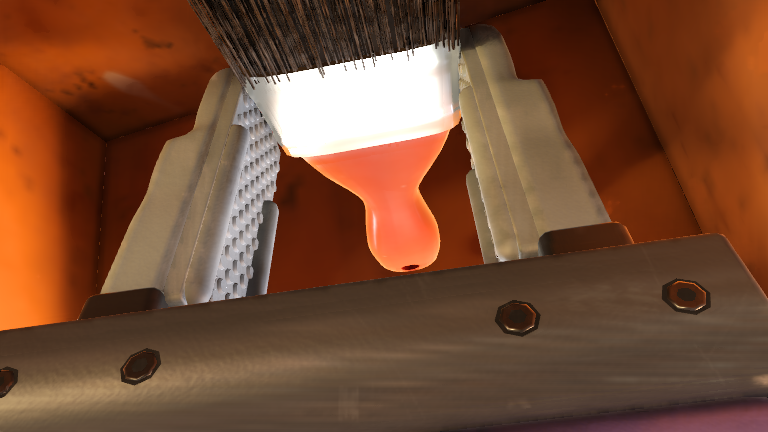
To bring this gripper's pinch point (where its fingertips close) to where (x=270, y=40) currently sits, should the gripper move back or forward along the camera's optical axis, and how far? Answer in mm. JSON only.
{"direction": "back", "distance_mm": 33}

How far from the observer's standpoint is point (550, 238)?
3.19 inches

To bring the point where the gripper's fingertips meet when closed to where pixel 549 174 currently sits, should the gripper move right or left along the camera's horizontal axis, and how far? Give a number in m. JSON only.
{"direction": "right", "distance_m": 0.033}

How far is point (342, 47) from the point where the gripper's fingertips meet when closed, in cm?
2.9

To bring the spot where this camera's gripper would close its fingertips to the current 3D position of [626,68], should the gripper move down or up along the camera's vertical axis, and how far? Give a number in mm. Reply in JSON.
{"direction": "up", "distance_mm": 58}

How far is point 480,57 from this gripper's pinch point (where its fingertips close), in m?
0.04

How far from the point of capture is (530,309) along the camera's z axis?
0.205 feet

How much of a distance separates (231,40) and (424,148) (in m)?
0.07

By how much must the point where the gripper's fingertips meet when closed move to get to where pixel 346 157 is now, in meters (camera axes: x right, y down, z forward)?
(-0.005, 0.015, 0.015)

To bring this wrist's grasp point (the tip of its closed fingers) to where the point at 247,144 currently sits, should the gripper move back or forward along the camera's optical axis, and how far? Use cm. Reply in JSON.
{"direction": "back", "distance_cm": 2.8}

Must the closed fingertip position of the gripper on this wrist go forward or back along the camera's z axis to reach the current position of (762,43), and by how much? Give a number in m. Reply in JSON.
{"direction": "forward", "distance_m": 0.047}

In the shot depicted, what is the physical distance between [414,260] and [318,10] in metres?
0.16

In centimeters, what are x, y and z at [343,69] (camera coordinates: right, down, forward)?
(-0.9, -3.3, 12.7)

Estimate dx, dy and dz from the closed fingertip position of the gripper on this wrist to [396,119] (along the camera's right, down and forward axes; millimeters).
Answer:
(9, 7, -2)

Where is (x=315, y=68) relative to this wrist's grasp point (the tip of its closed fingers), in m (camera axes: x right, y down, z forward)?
(-0.009, -0.001, -0.024)

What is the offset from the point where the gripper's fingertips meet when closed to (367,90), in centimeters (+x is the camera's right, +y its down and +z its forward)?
(0.2, 0.2, -1.5)

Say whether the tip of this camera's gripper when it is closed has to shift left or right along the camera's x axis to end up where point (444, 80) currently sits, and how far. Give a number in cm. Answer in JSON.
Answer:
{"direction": "right", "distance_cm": 2.0}

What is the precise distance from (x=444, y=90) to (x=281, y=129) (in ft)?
0.14

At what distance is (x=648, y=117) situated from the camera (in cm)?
33.2

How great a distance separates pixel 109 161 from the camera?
0.43 metres
